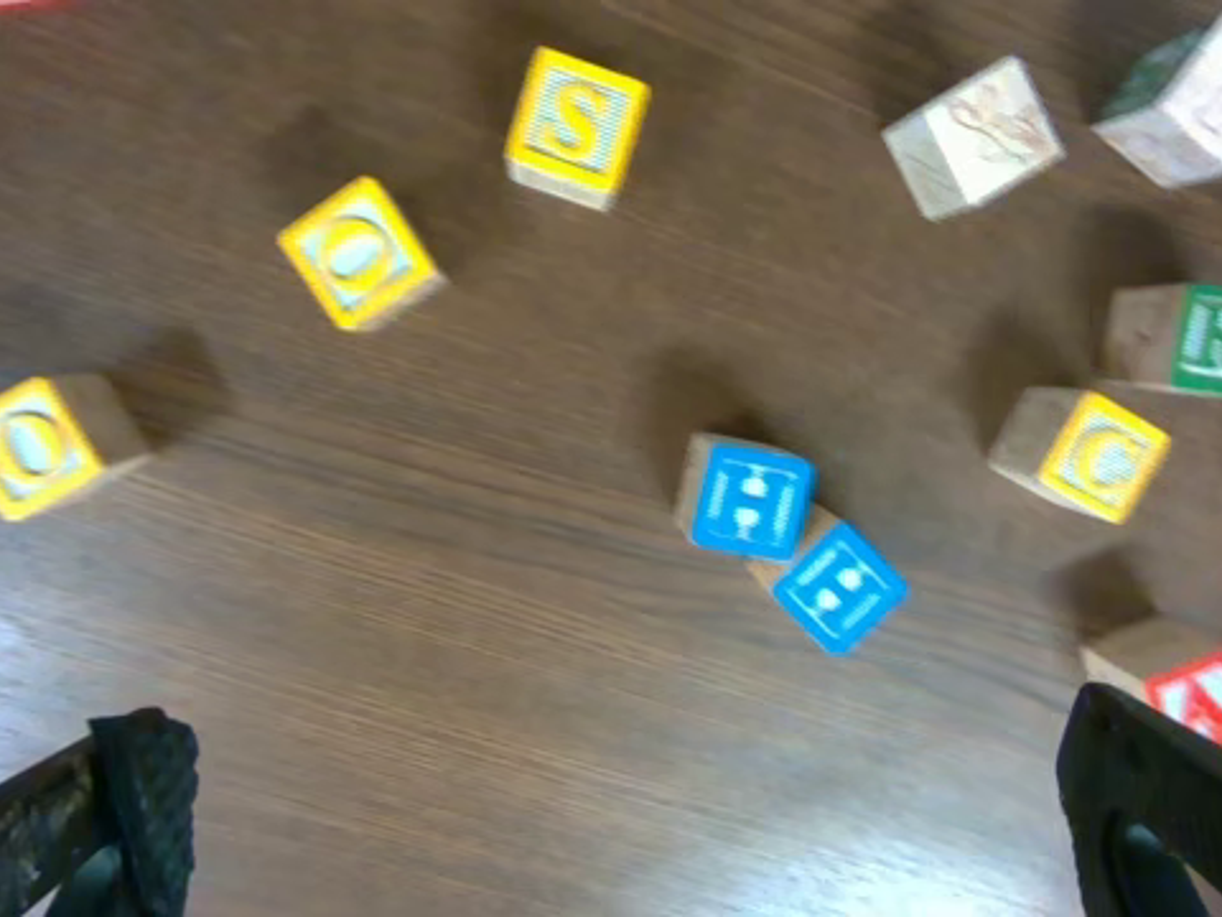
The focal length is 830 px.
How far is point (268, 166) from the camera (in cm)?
24.6
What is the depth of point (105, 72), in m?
0.240
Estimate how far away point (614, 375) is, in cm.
26.1
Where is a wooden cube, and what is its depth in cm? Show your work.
Position in the image: (49, 441)
Edges: (16, 385), (78, 497)
Apparent size = √((78 - 16)² + (497 - 385)²) = 128 px
True size ≈ 3.4 cm
Distance from the camera = focal length · true size / apparent size = 830 · 3.4 / 128 = 22.0 cm
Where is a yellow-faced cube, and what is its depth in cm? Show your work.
Position in the image: (581, 110)
Edges: (518, 111), (632, 147)
Apparent size = √((632 - 518)² + (147 - 111)²) = 120 px
True size ≈ 3.2 cm
Distance from the camera = focal length · true size / apparent size = 830 · 3.2 / 120 = 22.1 cm
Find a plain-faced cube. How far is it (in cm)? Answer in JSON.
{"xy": [1202, 103], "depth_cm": 22.9}
